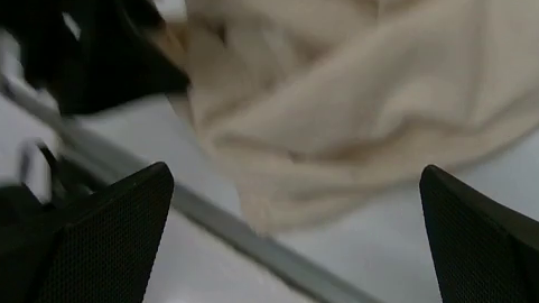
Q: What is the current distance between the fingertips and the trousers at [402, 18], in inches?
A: About 7.2 inches from the trousers at [402, 18].
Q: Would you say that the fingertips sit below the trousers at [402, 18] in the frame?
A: Yes.
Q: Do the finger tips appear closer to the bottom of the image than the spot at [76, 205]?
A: No.
